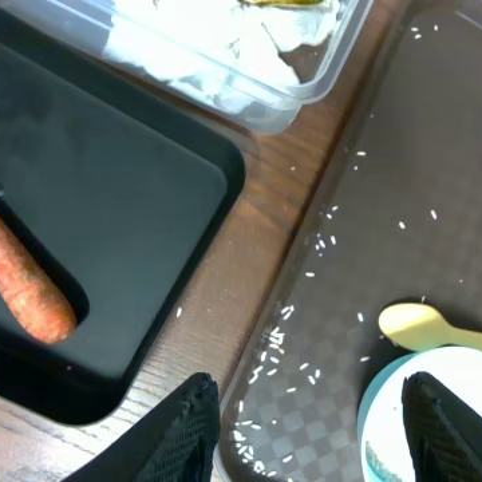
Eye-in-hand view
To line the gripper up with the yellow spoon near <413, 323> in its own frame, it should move 7.8 cm right and 12.2 cm down.
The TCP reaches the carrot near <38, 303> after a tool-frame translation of 15.4 cm left, 6.9 cm down and 13.6 cm forward.
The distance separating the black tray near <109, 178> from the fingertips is 24.2 cm.
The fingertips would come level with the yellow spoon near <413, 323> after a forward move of 19.0 cm.
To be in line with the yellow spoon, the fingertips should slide 7.8 cm right.
